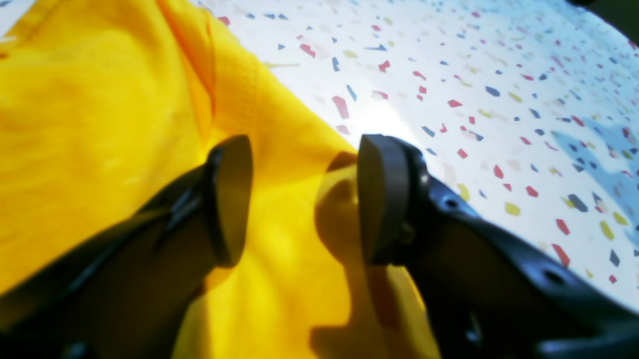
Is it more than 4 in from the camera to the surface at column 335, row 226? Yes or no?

Yes

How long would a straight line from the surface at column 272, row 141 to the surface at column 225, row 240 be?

About 5.6 cm

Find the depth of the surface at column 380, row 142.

About 9.7 cm

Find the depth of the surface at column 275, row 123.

About 13.6 cm

